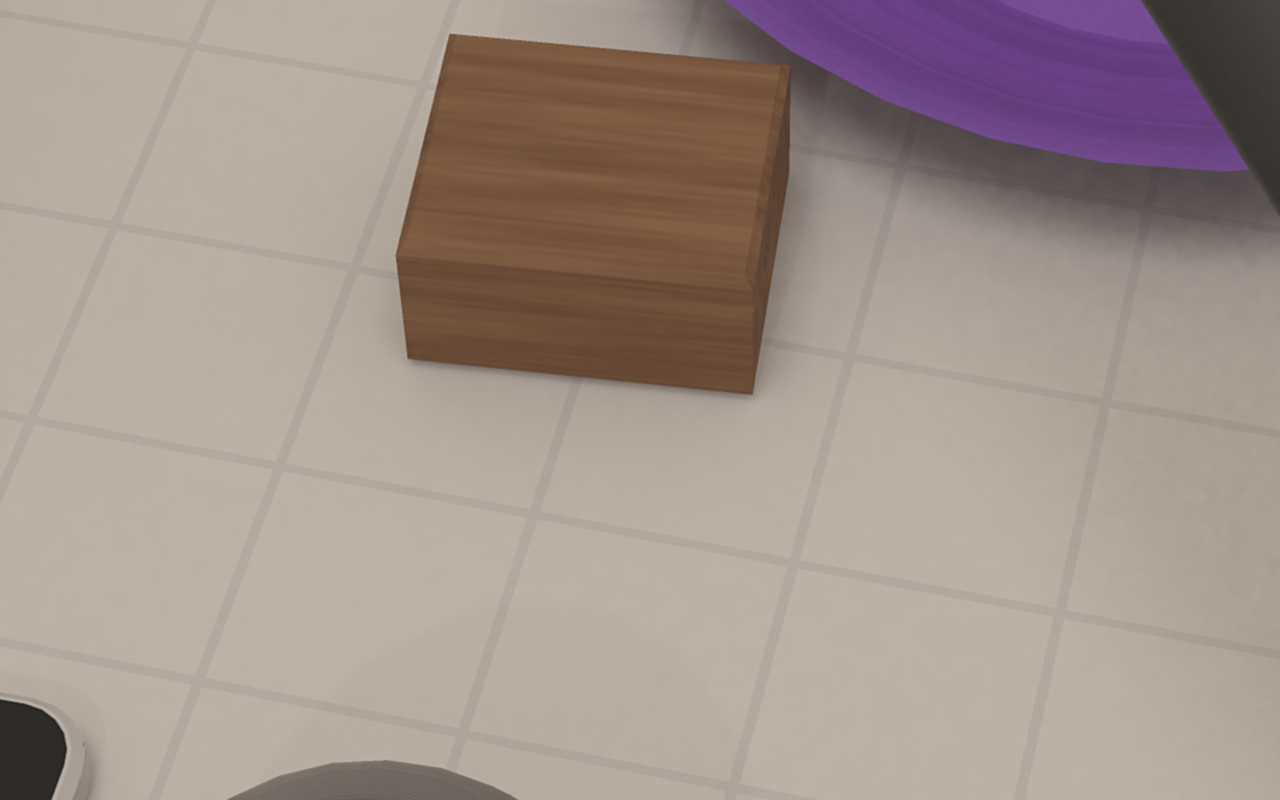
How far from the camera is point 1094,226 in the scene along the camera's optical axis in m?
0.546

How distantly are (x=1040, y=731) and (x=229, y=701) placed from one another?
0.106 meters

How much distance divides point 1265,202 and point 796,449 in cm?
8.1

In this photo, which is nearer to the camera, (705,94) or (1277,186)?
(1277,186)

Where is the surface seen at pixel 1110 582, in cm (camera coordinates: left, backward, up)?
(-6.3, -50.8, -2.4)

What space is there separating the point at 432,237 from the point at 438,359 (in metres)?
0.023

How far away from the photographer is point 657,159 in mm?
522

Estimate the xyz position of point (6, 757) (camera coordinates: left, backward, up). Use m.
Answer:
(0.080, -0.486, -0.045)

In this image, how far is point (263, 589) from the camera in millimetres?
511

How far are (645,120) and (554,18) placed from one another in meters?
0.052

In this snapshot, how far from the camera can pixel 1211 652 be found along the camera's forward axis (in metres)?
0.501

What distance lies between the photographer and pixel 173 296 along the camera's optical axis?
21.34 inches

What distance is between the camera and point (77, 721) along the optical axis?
0.499 meters

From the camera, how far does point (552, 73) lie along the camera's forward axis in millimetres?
532

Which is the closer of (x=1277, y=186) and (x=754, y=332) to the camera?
(x=1277, y=186)

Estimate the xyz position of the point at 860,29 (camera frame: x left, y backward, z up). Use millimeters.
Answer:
(-32, -548, 53)

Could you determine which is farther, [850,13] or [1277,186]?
[850,13]

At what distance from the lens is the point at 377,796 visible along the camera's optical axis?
41.8cm

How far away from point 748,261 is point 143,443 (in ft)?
0.288

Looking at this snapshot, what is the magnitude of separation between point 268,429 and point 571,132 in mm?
58

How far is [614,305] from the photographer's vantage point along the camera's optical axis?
51.6cm
